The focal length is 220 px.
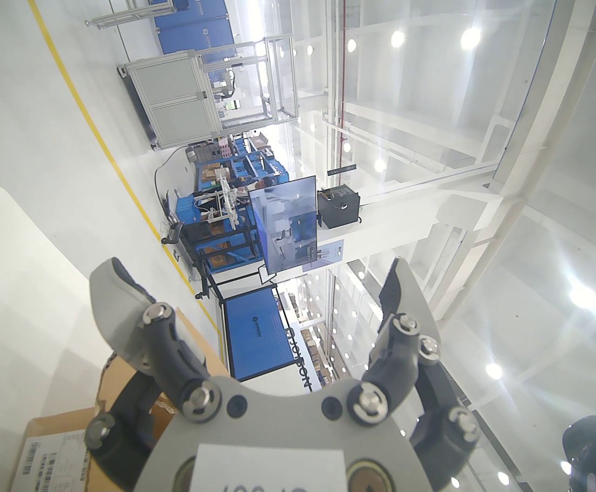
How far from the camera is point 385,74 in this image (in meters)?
4.809

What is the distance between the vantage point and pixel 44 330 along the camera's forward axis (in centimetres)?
31.4

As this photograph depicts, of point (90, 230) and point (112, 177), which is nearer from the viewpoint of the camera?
point (90, 230)

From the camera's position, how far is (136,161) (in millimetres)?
2101

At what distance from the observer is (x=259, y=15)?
16.648 feet

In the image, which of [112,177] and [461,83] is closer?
[112,177]

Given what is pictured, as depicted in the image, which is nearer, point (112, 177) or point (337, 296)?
point (112, 177)

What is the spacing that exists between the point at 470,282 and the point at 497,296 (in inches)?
21.11

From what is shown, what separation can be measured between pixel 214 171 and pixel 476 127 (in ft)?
16.295

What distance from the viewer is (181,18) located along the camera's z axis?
3.872 metres

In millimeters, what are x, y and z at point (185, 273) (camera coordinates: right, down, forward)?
(-1176, 279, 2603)

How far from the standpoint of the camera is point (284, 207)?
240.6 cm

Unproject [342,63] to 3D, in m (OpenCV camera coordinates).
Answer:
(1.491, -4.822, 5.559)

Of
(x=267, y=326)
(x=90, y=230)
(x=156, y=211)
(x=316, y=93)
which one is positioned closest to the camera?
(x=90, y=230)

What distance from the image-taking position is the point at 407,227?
363.7 cm

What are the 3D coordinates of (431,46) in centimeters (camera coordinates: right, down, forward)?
(273.6, -378.2, 381.6)

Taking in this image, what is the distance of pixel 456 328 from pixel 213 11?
8.450 m

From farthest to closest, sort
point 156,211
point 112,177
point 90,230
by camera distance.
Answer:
point 156,211, point 112,177, point 90,230

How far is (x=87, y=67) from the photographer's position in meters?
1.582

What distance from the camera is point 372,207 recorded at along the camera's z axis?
3491 millimetres

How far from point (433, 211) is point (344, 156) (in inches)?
153.60

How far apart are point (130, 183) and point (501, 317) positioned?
6.176 meters

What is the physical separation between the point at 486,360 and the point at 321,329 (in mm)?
4473
